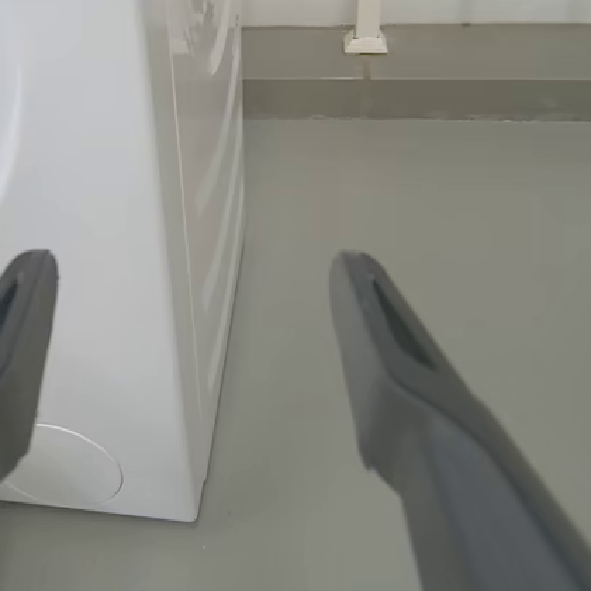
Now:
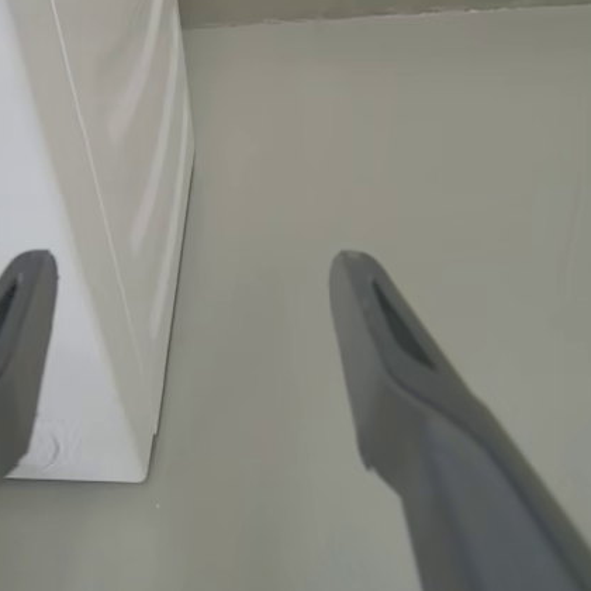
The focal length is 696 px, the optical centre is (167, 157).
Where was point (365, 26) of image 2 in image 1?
[405, 127]
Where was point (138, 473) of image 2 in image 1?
[190, 514]
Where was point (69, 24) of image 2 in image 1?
[182, 120]
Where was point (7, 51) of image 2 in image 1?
[147, 140]
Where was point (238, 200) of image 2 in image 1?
[284, 278]
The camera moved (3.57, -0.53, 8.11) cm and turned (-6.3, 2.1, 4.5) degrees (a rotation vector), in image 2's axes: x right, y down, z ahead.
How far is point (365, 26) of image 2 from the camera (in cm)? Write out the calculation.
In image 1: (405, 127)
Lens distortion: small
Without the rotation = (405, 127) rotated by (6.3, -2.1, -4.5) degrees = (373, 33)
Disparity in x = 373 - 365 = 8 px, too small to triangulate
Depth ≈ 95.0 cm
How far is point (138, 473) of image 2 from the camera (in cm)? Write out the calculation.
In image 1: (190, 514)
Lens distortion: small
Without the rotation = (190, 514) rotated by (6.3, -2.1, -4.5) degrees = (188, 420)
Disparity in y = 420 - 473 = -53 px
Pixels from centre = 420 - 157 = 263 px
Depth = (focal length * move down - pixels from centre * move ahead) / disparity = (696 * (-0.53) - 263 * 8.11) / (-53) = (-368.88 - 2132.93) / (-53) = -2501.81 / (-53) = 47.2 cm
